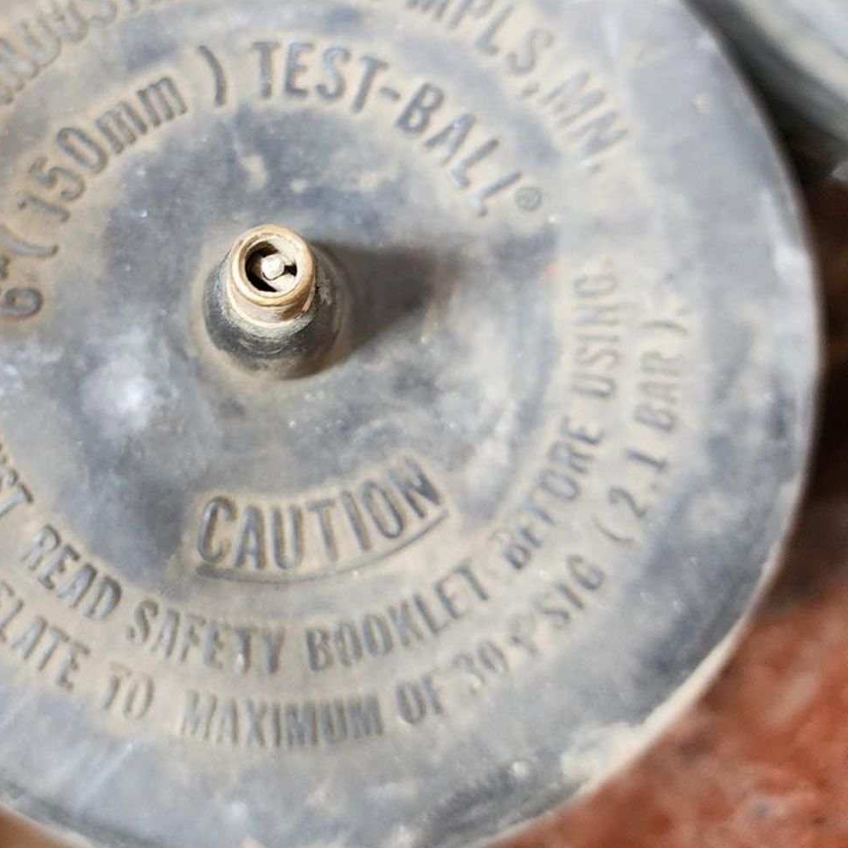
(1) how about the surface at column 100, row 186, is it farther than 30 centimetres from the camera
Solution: no
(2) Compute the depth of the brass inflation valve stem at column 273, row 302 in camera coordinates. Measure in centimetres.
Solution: approximately 22.0 centimetres
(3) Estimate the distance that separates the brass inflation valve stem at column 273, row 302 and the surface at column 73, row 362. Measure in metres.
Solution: approximately 0.036 metres
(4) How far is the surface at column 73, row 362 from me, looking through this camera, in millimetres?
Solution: approximately 244 millimetres
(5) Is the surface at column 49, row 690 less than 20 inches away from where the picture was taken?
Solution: yes
